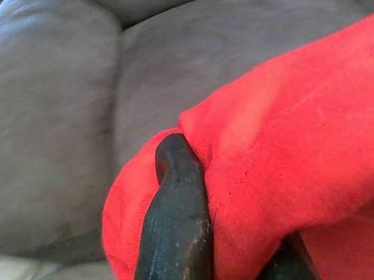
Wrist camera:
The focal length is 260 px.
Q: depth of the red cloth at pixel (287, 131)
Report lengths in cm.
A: 5.6 cm, roughly.
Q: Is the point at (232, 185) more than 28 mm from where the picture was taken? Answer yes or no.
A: Yes.
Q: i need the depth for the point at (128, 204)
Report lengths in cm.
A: About 10.0 cm.
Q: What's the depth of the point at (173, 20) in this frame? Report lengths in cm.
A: The point at (173, 20) sits about 55.5 cm away.
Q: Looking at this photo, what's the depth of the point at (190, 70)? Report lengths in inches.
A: Approximately 16.7 in.
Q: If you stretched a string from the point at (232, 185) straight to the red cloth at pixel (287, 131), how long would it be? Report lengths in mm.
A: roughly 17 mm
